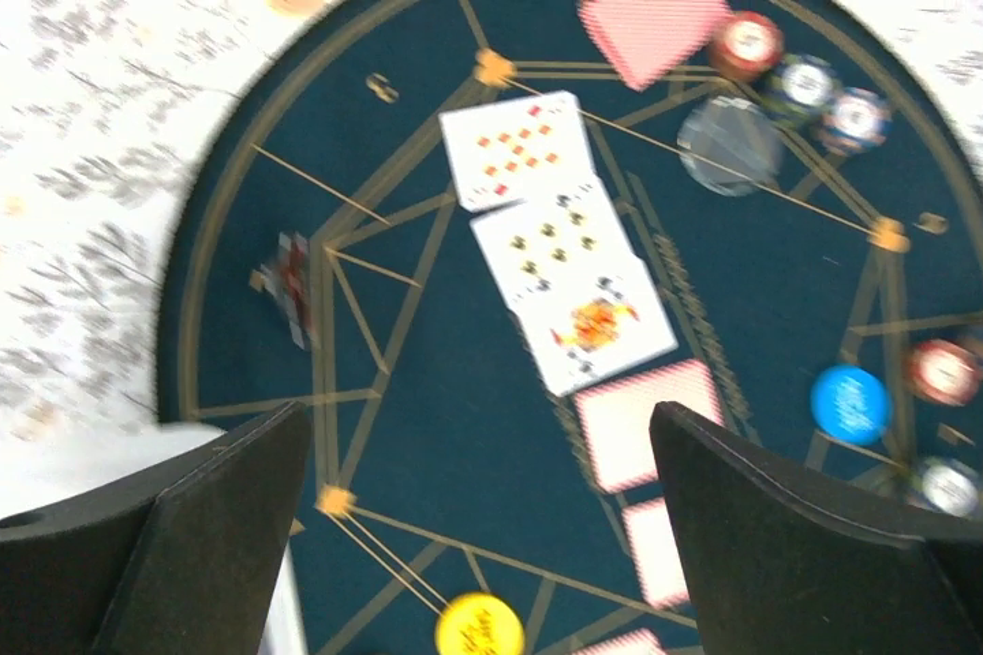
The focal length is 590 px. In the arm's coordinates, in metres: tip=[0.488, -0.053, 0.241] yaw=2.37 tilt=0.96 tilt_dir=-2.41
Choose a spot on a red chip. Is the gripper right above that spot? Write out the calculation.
Red chip: pixel (942, 367)
Spot straight below the gripper: (453, 391)
Error right in the picture ~ 0.330 m
Error up in the picture ~ 0.017 m
Picture right, in the arm's axes = (cos(yaw), sin(yaw)) = (cos(2.37), sin(2.37)) = (-0.717, 0.697)
Picture up, in the arm's axes = (-sin(yaw), cos(yaw)) = (-0.697, -0.717)
Move = error right * picture right + error up * picture up = 0.330 * (-0.717, 0.697) + 0.017 * (-0.697, -0.717) = (-0.248, 0.218) m
Goal = tip + move = (0.488, -0.053) + (-0.248, 0.218) = (0.240, 0.165) m
Distance to move = sqrt((-0.248)**2 + 0.218**2) = 0.330 m
Lined up (within 0.02 m)? 0.330 >= 0.02, so no
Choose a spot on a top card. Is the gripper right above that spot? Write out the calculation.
Top card: pixel (516, 139)
Spot straight below the gripper: (453, 391)
Error right in the picture ~ 0.040 m
Error up in the picture ~ 0.163 m
Picture right, in the arm's axes = (cos(yaw), sin(yaw)) = (cos(2.37), sin(2.37)) = (-0.717, 0.697)
Picture up, in the arm's axes = (-sin(yaw), cos(yaw)) = (-0.697, -0.717)
Move = error right * picture right + error up * picture up = 0.040 * (-0.717, 0.697) + 0.163 * (-0.697, -0.717) = (-0.142, -0.089) m
Goal = tip + move = (0.488, -0.053) + (-0.142, -0.089) = (0.346, -0.142) m
Distance to move = sqrt((-0.142)**2 + (-0.089)**2) = 0.168 m
Lined up (within 0.02 m)? 0.168 >= 0.02, so no
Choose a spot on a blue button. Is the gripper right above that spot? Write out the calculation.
Blue button: pixel (849, 395)
Spot straight below the gripper: (453, 391)
Error right in the picture ~ 0.267 m
Error up in the picture ~ -0.002 m
Picture right, in the arm's axes = (cos(yaw), sin(yaw)) = (cos(2.37), sin(2.37)) = (-0.717, 0.697)
Picture up, in the arm's axes = (-sin(yaw), cos(yaw)) = (-0.697, -0.717)
Move = error right * picture right + error up * picture up = 0.267 * (-0.717, 0.697) + (-0.002) * (-0.697, -0.717) = (-0.190, 0.188) m
Goal = tip + move = (0.488, -0.053) + (-0.190, 0.188) = (0.298, 0.135) m
Distance to move = sqrt((-0.190)**2 + 0.188**2) = 0.267 m
Lined up (within 0.02 m)? 0.267 >= 0.02, so no
